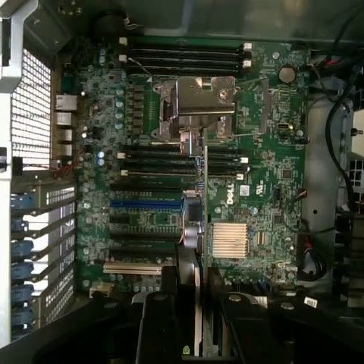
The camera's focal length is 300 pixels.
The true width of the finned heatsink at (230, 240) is 4.4 cm.
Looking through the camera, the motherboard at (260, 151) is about 37.0 cm away.
